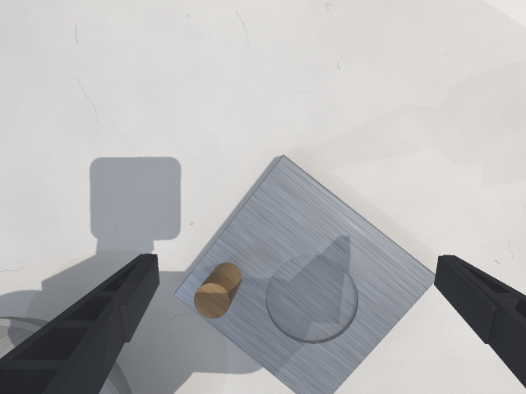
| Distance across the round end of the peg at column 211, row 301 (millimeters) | 13 mm |
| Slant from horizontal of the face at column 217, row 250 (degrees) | 0 deg |
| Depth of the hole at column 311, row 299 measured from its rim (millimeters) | 3 mm |
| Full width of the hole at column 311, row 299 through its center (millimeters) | 39 mm |
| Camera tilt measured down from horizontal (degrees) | 82 deg |
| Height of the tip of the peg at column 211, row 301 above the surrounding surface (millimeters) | 28 mm |
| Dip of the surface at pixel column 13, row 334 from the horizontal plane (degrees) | 55 deg |
